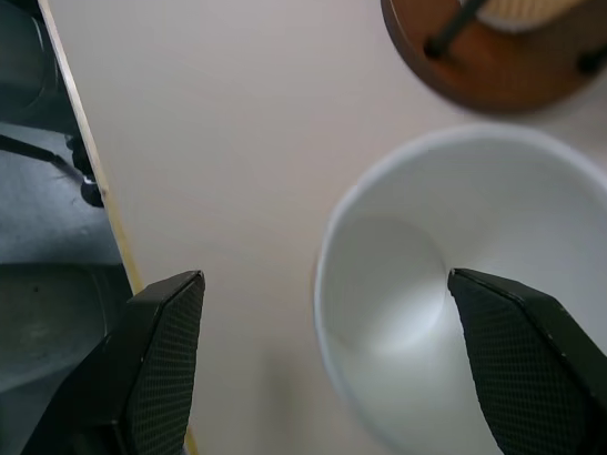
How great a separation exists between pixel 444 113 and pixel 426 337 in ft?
0.308

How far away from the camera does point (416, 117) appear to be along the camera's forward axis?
188 millimetres

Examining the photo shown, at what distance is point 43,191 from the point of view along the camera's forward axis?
2.742 feet

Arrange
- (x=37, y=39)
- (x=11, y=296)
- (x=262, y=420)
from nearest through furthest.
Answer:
(x=262, y=420) → (x=11, y=296) → (x=37, y=39)

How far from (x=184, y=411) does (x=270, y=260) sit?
0.307ft

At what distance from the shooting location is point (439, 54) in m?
0.184

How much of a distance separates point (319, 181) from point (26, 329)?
0.238m

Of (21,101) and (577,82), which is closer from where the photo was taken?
(577,82)

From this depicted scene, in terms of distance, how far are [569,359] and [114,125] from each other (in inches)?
6.54

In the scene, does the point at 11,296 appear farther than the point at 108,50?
Yes

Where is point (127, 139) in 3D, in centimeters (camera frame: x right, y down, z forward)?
(-7.0, -3.5, 17.1)

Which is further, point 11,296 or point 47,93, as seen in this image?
point 47,93

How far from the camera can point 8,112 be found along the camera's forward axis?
351 millimetres

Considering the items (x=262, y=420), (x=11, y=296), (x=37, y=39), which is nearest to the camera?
(x=262, y=420)

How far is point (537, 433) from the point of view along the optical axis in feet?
0.233

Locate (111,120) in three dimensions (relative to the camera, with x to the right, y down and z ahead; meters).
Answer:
(-0.076, -0.042, 0.171)

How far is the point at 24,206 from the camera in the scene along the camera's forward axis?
0.828 m

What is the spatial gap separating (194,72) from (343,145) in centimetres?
6.8

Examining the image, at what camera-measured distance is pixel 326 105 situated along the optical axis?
184 millimetres

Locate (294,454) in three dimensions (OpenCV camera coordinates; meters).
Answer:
(-0.003, 0.087, 0.165)

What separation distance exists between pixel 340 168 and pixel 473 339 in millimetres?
101

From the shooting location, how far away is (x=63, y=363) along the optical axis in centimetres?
31.7

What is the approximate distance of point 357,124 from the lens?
0.184 meters
